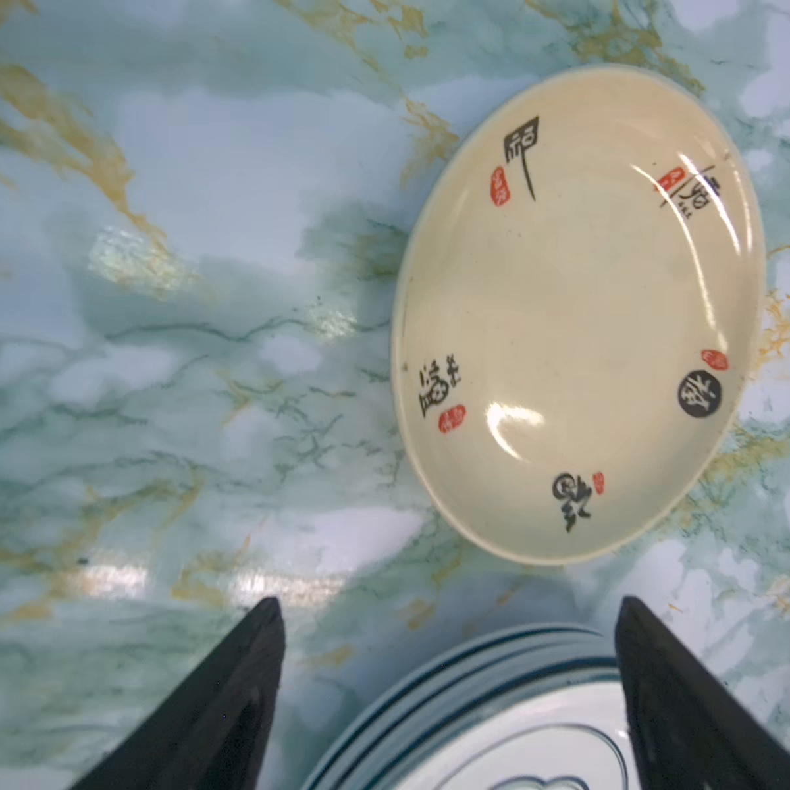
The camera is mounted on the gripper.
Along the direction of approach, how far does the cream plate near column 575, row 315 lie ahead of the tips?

approx. 10.0 centimetres

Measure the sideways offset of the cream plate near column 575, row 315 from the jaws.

5.2 centimetres to the right

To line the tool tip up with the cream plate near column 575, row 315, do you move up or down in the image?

up

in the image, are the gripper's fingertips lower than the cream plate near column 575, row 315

yes

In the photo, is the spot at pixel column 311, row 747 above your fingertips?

no

